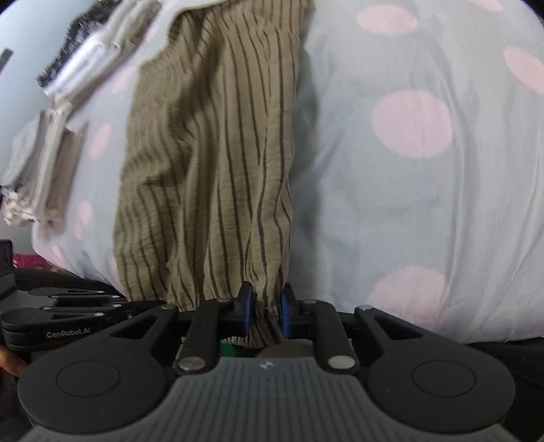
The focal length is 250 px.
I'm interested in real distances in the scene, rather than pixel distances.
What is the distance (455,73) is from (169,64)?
1.015ft

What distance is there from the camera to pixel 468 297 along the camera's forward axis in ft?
0.42

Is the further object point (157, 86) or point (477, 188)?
point (157, 86)

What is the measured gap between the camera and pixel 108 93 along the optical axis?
0.41 meters

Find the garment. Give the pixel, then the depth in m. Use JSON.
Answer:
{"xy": [211, 163], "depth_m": 0.205}

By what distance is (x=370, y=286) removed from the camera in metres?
0.16

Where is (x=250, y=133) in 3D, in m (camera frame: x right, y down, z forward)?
(-0.015, -0.067, 0.169)

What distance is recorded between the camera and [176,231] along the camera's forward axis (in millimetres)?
215

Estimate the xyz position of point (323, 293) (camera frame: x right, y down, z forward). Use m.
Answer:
(0.037, 0.046, 0.174)

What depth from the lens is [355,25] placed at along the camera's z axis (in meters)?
0.20

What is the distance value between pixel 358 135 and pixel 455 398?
0.610 ft

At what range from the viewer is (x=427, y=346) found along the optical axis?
0.181ft

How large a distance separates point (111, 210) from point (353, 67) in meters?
0.35

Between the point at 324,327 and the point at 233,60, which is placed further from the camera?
the point at 233,60

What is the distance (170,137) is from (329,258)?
0.572 feet

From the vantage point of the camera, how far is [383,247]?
0.16 m

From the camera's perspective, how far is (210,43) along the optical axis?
217 mm

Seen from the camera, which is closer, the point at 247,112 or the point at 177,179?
the point at 247,112
